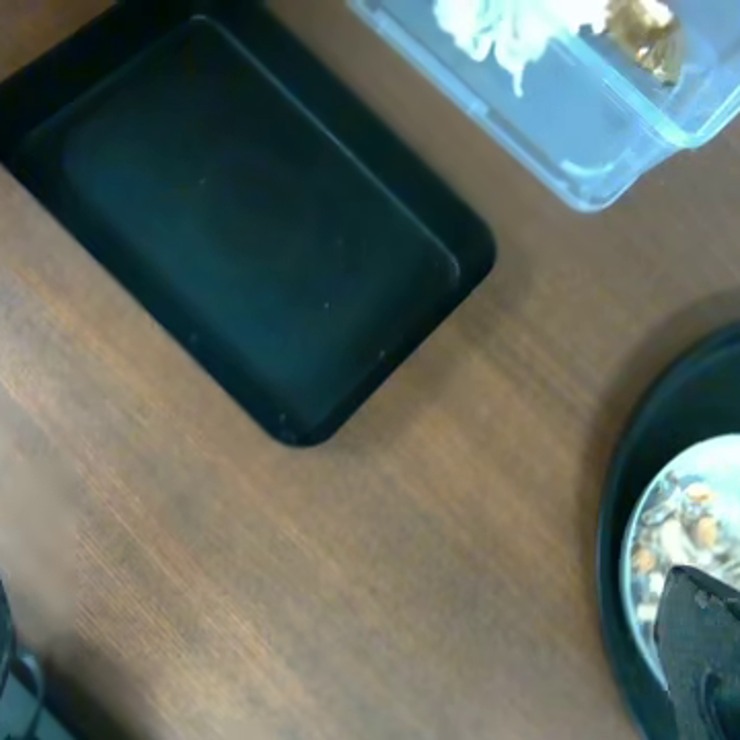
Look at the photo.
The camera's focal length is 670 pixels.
Straight-line distance, gripper fingertips to the black tray @ [196, 146]? Measure in m. No need to be exact. Format: JSON
Answer:
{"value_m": 0.39}
